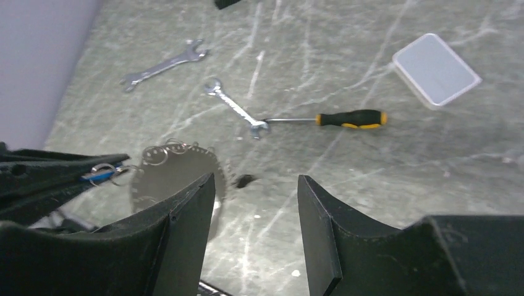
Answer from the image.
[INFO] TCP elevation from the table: 0.296 m
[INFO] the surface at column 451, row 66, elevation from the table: 0.022 m
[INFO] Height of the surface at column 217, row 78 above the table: 0.000 m
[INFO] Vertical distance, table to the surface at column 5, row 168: 0.337 m
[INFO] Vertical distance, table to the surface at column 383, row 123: 0.017 m
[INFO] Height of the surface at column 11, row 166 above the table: 0.335 m
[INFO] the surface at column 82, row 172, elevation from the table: 0.295 m
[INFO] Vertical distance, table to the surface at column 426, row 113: 0.000 m
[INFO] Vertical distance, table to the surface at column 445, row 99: 0.022 m
